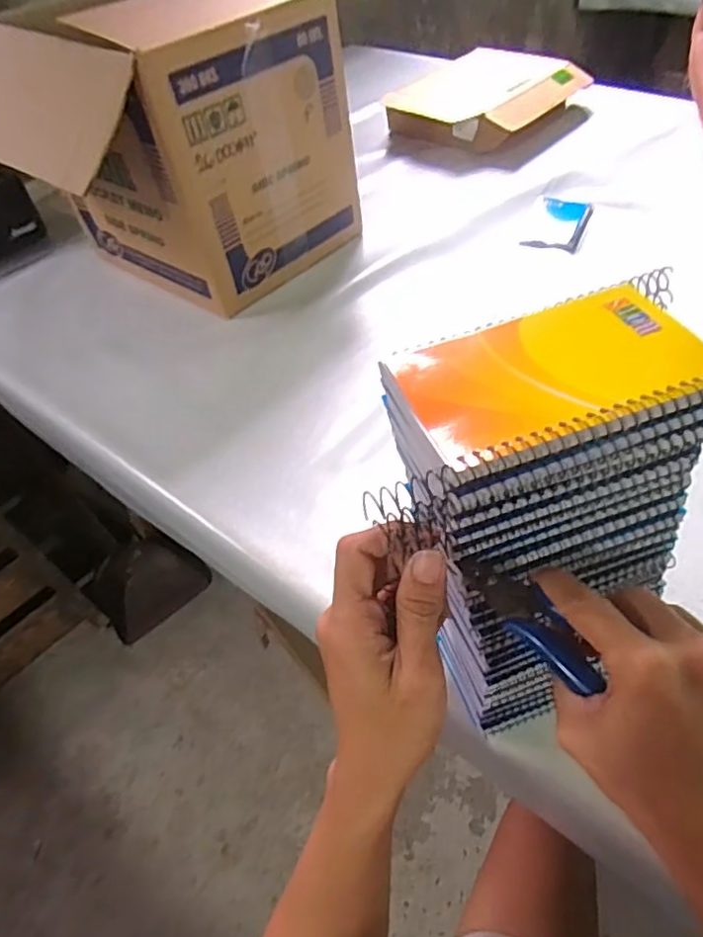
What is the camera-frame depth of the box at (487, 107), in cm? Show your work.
Opposite edges: (388, 127), (592, 79)
Real size across the line of sight ≈ 39.3 cm
Size in the image = √((592 - 388)² + (127 - 79)²) = 210 px
Focal length ≈ 610 px
Distance = focal length · real size / size in the image = 610 · 39.3 / 210 = 114.2 cm
